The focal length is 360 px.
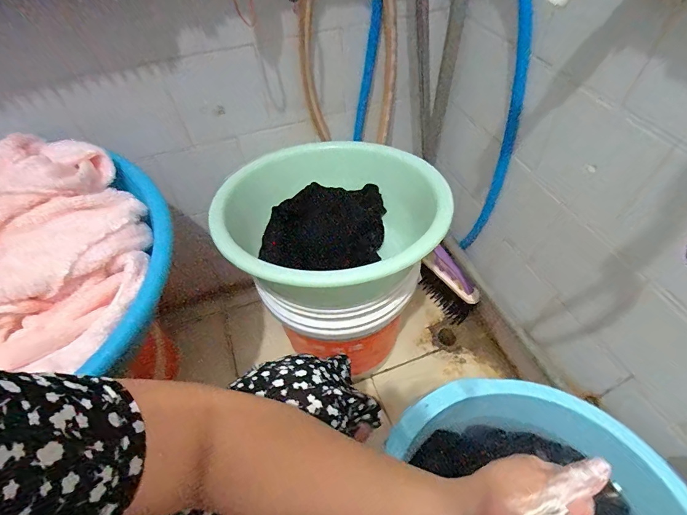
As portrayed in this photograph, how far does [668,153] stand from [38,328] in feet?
2.318

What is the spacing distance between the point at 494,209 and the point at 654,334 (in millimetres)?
329

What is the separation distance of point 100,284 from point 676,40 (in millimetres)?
659

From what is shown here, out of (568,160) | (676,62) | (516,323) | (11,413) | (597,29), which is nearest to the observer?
(11,413)

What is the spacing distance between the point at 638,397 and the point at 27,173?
0.861 metres

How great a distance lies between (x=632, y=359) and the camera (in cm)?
51.6

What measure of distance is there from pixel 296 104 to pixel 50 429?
597mm

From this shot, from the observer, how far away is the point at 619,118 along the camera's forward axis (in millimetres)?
428

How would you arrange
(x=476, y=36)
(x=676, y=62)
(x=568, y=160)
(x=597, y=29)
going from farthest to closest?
(x=476, y=36)
(x=568, y=160)
(x=597, y=29)
(x=676, y=62)

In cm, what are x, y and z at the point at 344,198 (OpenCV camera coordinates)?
(0.2, -10.4, 64.6)

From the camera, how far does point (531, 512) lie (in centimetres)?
24.1

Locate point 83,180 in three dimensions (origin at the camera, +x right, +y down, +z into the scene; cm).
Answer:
(-33.8, -10.1, 47.3)

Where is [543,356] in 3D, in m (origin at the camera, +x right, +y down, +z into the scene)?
(0.365, 0.181, 0.661)

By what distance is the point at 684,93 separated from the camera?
36.2 centimetres

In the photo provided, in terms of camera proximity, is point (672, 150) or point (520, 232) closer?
point (672, 150)

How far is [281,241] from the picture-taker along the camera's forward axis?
1.957ft

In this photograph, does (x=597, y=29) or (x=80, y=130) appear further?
(x=80, y=130)

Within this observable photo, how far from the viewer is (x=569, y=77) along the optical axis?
0.470 m

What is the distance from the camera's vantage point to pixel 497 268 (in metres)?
0.761

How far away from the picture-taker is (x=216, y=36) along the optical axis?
1.795ft

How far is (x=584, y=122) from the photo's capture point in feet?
1.563

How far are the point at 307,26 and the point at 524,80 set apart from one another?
0.335 metres

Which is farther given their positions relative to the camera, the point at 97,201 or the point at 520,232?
the point at 520,232
